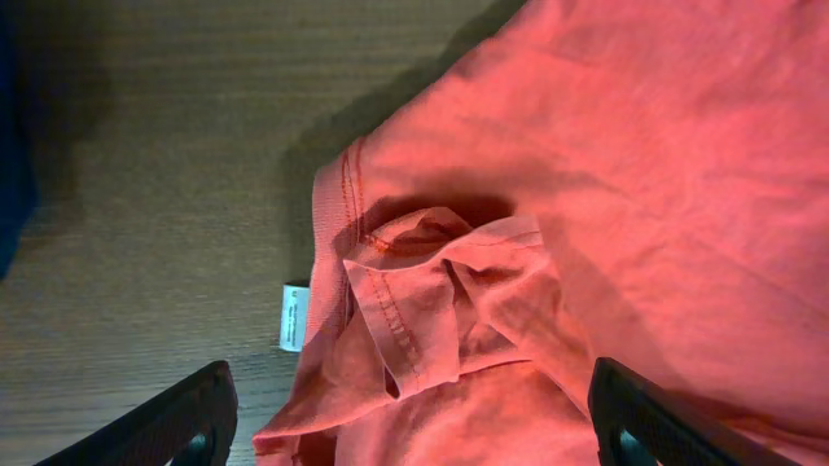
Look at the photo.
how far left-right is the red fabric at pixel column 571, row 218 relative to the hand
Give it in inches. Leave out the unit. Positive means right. +3.1
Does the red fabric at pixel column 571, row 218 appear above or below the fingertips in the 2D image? above
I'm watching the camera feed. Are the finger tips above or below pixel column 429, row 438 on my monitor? above
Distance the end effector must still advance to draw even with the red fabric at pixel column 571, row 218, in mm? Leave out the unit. 124
